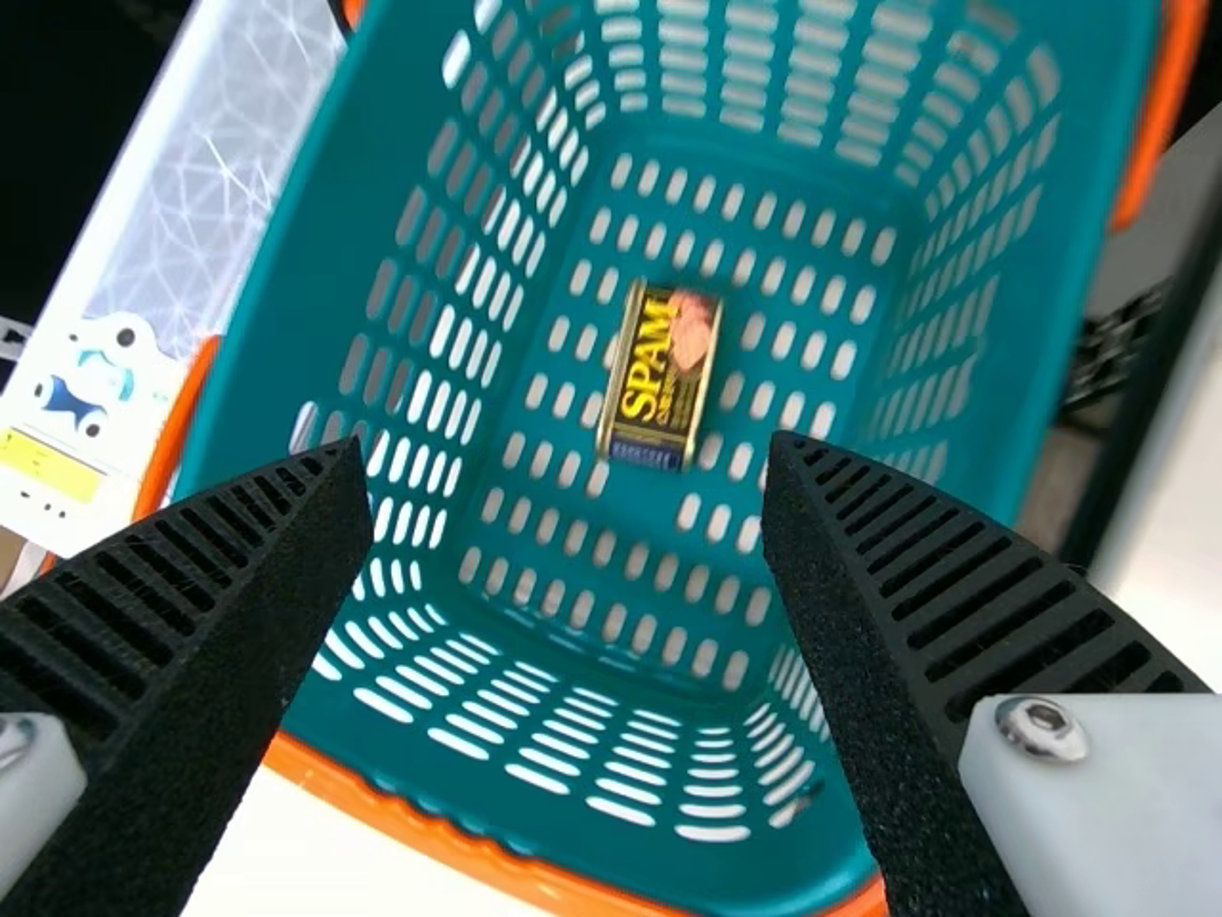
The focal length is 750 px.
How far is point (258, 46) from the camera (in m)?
0.58
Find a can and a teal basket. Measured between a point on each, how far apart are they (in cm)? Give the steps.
Can: at (673, 323), depth ≈ 38.9 cm
Teal basket: at (558, 667), depth ≈ 40.4 cm
Difference in the image plane ≈ 19.3 cm
Depth difference = 40.4 − 38.9 = 1.5 cm
Total distance = √(difference in the image plane² + depth difference²) = √(19.3² + 1.5²) = 19.4 cm
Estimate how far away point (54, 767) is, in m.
0.07
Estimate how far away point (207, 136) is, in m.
0.58
